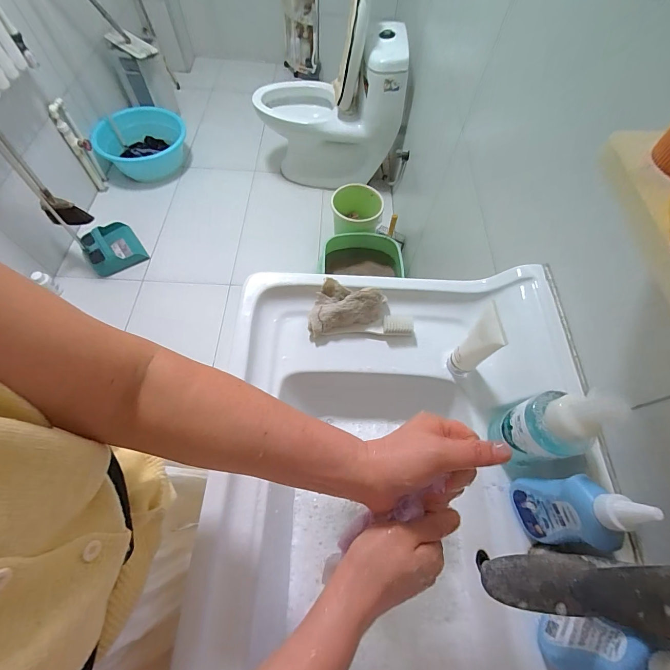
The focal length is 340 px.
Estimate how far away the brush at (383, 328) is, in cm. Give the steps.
Edge pixels: (324, 333), (413, 333)
True size parallel to the image plane ≈ 14.0 cm
Size in the image = 413 - 324 = 89 px
Depth = focal length * true size / size in the image = 340 * 14.0 / 89 = 53.5 cm
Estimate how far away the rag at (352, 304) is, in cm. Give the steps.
Edge pixels: (310, 310), (387, 310)
True size parallel to the image plane ≈ 12.1 cm
Size in the image = 387 - 310 = 77 px
Depth = focal length * true size / size in the image = 340 * 12.1 / 77 = 53.4 cm
